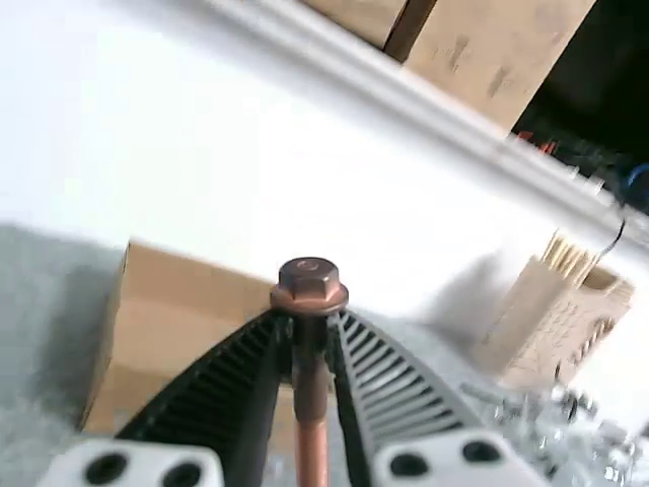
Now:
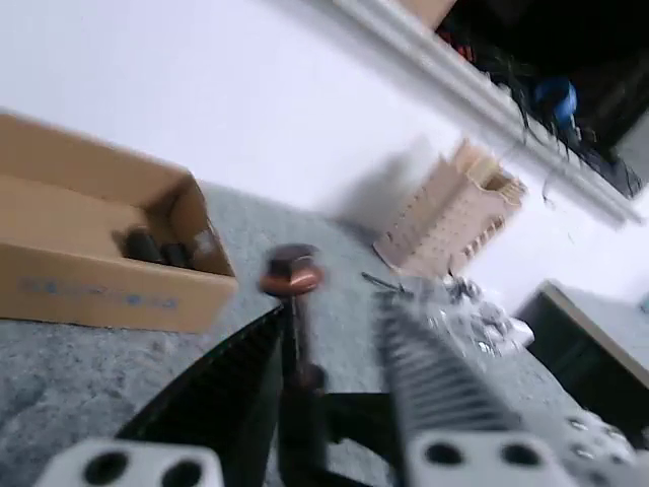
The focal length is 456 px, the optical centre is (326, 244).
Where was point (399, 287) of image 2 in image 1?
[502, 401]
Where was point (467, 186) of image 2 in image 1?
[566, 287]
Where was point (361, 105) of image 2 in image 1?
[444, 213]
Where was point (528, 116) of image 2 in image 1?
[625, 210]
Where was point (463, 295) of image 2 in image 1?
[579, 410]
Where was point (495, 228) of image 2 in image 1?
[604, 332]
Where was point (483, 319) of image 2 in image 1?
[606, 437]
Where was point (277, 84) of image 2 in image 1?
[362, 203]
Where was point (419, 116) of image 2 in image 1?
[505, 219]
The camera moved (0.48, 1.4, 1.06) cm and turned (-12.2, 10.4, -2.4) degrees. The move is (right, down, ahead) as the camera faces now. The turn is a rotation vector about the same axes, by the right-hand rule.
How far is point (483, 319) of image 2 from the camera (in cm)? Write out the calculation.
In image 1: (606, 437)
Lens distortion: small
Without the rotation = (606, 437) rotated by (12.2, -10.4, 2.4) degrees = (484, 328)
Parallax in y = 328 − 319 = 9 px, too small to triangulate
Depth by eye ≈ 59.0 cm
